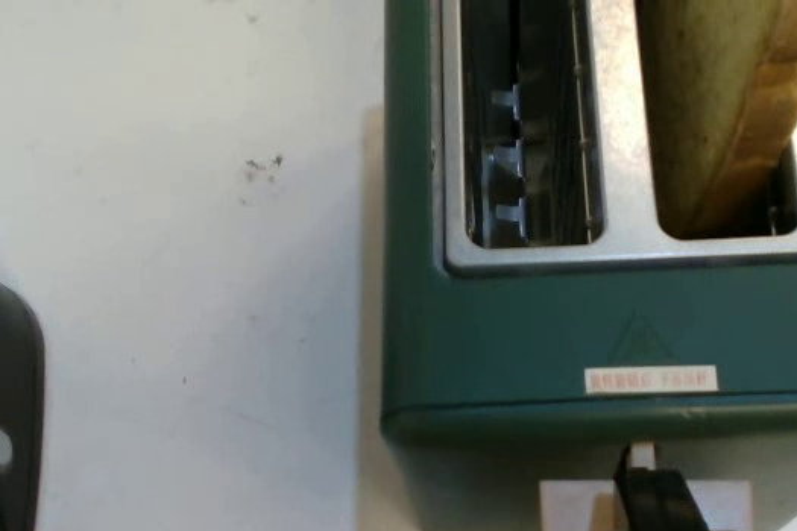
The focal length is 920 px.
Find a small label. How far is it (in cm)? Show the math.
Pixel: (612, 380)
Edge pixels: (586, 381), (717, 378)
Span in the image = √((717 − 586)² + (381 − 378)²) = 131 px
Actual span ≈ 3.0 cm
Depth = focal length × actual span / span in the image = 920 × 3.0 / 131 = 21.1 cm
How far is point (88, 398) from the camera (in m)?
0.39
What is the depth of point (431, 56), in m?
0.25
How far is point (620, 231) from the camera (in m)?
0.23
